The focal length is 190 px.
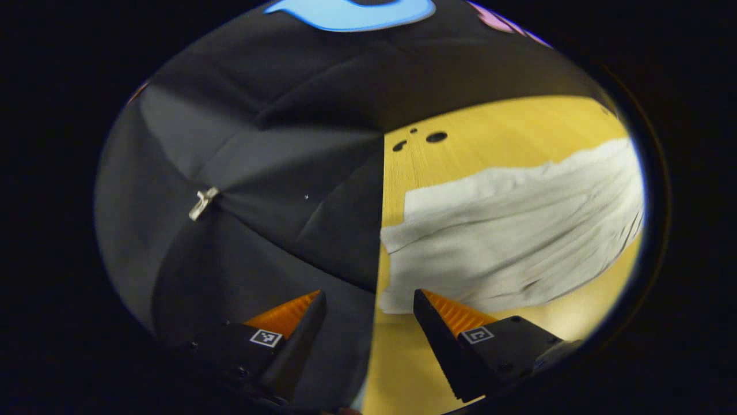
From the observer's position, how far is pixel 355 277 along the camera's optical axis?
0.553m

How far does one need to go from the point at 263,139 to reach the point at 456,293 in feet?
1.795

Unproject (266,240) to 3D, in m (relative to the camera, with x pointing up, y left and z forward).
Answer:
(-0.089, 0.266, 0.423)

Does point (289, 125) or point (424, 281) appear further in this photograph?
point (289, 125)

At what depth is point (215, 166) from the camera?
36.6 centimetres

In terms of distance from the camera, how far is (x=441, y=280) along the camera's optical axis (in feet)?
0.581

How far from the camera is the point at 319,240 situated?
20.42 inches

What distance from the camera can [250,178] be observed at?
15.80 inches

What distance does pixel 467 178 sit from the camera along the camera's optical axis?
25.7cm

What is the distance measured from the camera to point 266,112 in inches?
14.46

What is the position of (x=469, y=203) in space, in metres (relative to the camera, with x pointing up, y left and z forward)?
(0.011, -0.137, 0.224)

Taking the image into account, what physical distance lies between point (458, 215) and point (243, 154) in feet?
1.694

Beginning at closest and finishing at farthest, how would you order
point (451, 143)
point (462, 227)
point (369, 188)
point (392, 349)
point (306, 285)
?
point (392, 349), point (462, 227), point (451, 143), point (306, 285), point (369, 188)

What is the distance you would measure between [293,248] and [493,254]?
1.537ft

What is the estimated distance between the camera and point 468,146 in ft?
1.035

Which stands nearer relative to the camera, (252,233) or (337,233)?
(252,233)

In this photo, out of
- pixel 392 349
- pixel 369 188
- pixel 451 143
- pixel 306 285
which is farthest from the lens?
pixel 369 188

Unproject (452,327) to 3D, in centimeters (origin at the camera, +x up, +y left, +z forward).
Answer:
(-7.3, -4.6, 7.5)

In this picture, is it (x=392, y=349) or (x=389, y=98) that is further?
(x=389, y=98)

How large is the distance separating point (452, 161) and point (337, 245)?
411mm

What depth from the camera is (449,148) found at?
34.0 cm

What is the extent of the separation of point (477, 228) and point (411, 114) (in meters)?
0.428

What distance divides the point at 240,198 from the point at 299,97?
32.7 cm
